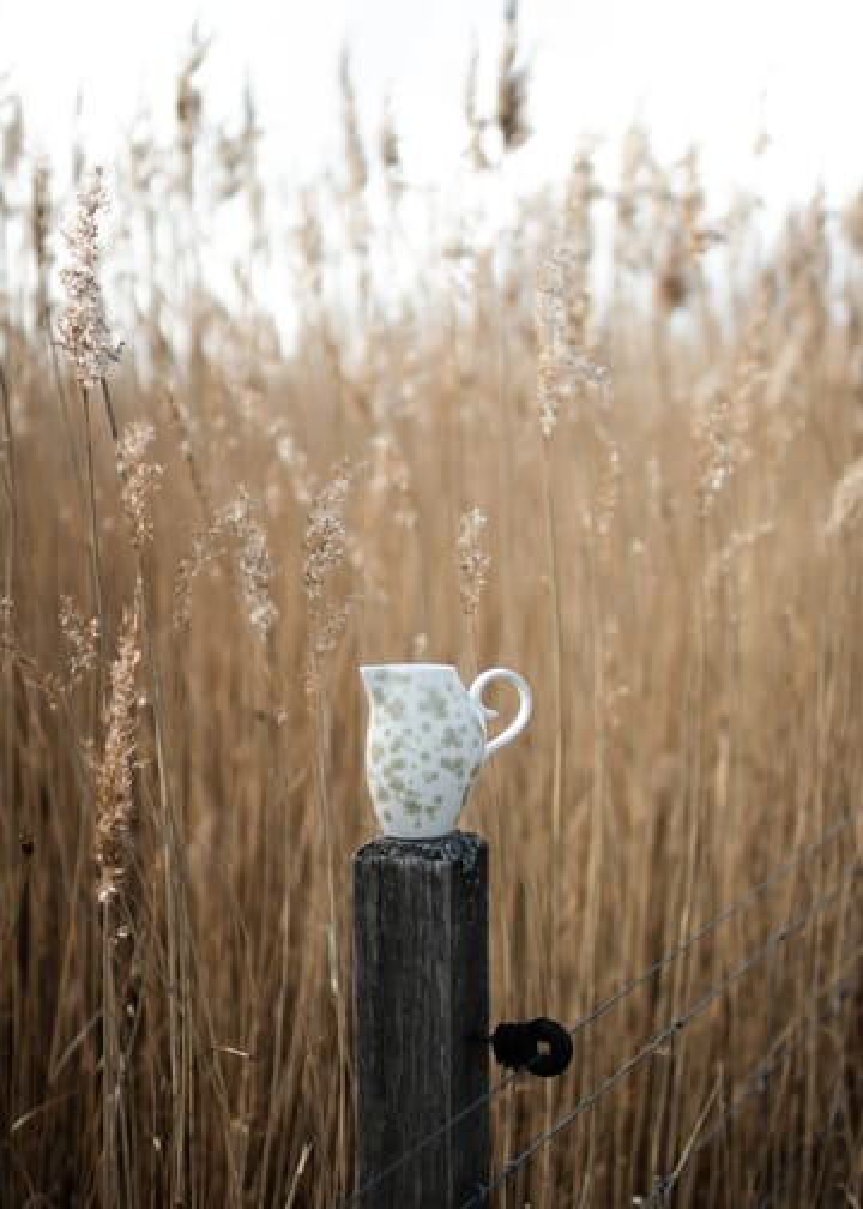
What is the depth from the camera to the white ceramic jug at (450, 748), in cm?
94.3
